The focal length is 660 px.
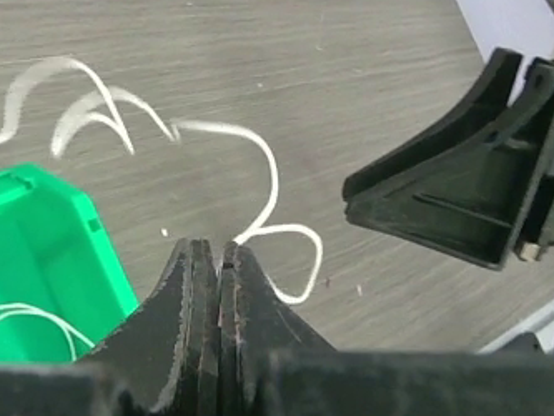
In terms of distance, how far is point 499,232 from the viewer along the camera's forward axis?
1.096 feet

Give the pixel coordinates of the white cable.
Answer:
[215,128]

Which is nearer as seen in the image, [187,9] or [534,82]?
[534,82]

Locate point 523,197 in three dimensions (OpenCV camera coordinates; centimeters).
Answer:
(11.7, -0.5, 32.1)

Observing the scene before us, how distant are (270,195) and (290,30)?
6.84 inches

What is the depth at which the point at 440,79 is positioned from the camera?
0.735m

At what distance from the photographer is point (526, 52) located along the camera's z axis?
816mm

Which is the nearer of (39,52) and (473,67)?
(39,52)

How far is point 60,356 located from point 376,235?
30.8 cm

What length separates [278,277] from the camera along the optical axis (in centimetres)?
51.0

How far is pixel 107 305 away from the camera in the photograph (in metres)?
0.348

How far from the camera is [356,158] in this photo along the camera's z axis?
60.9 centimetres

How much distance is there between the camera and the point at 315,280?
53.2 cm

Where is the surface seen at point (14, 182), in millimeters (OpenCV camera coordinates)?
(-149, -15, 360)

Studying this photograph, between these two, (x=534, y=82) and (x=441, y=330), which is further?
(x=441, y=330)

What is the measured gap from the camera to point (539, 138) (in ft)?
1.023

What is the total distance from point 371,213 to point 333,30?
0.353 meters

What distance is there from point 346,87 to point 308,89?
5.1 cm
